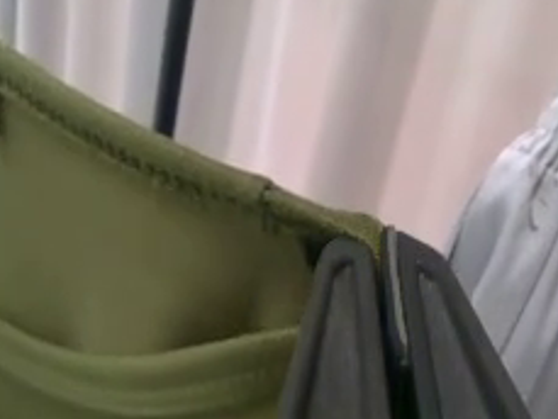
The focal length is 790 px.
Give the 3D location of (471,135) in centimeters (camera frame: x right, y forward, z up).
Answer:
(30.8, 127.2, 11.8)

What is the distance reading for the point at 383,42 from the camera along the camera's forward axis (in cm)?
136.0

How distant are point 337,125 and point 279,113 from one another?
0.470 feet

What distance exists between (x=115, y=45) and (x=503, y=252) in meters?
1.583

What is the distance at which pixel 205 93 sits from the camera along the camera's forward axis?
1634 millimetres

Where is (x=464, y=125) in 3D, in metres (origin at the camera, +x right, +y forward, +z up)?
(0.297, 1.277, 0.134)

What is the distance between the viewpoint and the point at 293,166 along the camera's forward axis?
147.9cm

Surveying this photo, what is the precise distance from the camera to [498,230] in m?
0.351

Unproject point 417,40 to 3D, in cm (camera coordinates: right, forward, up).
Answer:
(23.1, 133.7, 28.0)

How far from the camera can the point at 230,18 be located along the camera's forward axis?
62.18 inches

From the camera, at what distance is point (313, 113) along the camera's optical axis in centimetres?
143.6

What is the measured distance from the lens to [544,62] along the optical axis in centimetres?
116.7

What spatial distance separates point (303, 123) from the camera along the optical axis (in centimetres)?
145.7

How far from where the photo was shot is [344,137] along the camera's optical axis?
1.421 metres
